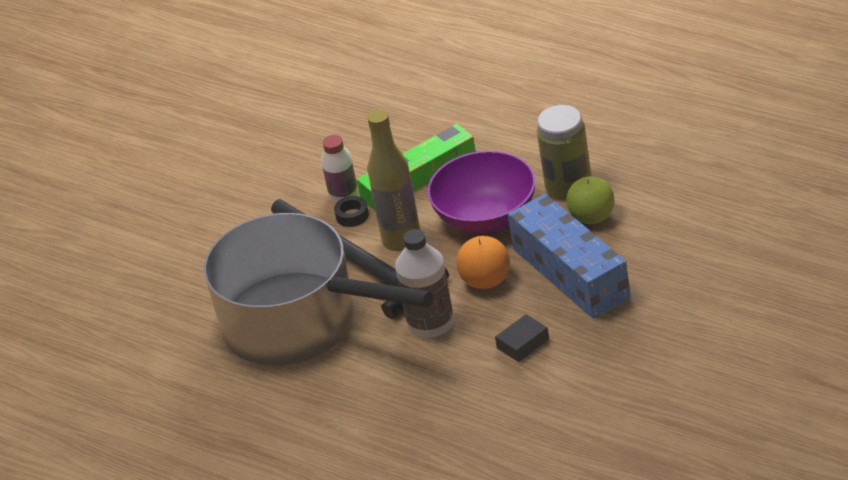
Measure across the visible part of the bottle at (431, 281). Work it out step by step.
Physical size: about 6.0 cm
Edges: (404, 287), (446, 278)
Size in the image = sqrt((446 - 404)^2 + (287 - 278)^2) = 43 px
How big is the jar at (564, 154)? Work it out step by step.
Physical size: about 12.4 cm
Edges: (557, 105), (569, 188)
Size in the image = sqrt((569 - 557)^2 + (188 - 105)^2) = 84 px
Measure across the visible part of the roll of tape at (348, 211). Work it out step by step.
Physical size: about 5.1 cm
Edges: (334, 211), (368, 211)
Size in the image = 368 - 334 = 34 px
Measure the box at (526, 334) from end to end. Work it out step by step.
Physical size: about 6.6 cm
Edges: (503, 352), (540, 324)
Size in the image = sqrt((540 - 503)^2 + (352 - 324)^2) = 46 px
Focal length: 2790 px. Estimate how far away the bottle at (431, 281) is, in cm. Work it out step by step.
Distance from the camera = focal length * physical size / size in the image = 2790 * 6.0 / 43 = 389.3 cm
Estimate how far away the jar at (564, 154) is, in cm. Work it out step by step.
Distance from the camera = focal length * physical size / size in the image = 2790 * 12.4 / 84 = 411.9 cm
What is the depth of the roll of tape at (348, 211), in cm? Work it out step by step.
Distance from the camera = focal length * physical size / size in the image = 2790 * 5.1 / 34 = 418.5 cm
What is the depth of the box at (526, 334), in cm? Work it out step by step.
Distance from the camera = focal length * physical size / size in the image = 2790 * 6.6 / 46 = 400.3 cm
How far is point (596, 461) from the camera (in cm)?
370.2
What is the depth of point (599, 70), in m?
4.34
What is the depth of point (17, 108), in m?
4.48
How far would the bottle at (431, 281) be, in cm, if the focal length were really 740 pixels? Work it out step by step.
Distance from the camera = focal length * physical size / size in the image = 740 * 6.0 / 43 = 103.3 cm
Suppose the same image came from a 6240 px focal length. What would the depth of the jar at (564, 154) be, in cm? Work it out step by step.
Distance from the camera = focal length * physical size / size in the image = 6240 * 12.4 / 84 = 921.1 cm
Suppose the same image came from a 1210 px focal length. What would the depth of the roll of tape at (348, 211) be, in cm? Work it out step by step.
Distance from the camera = focal length * physical size / size in the image = 1210 * 5.1 / 34 = 181.5 cm
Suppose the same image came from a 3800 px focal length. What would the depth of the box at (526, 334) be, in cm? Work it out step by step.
Distance from the camera = focal length * physical size / size in the image = 3800 * 6.6 / 46 = 545.2 cm
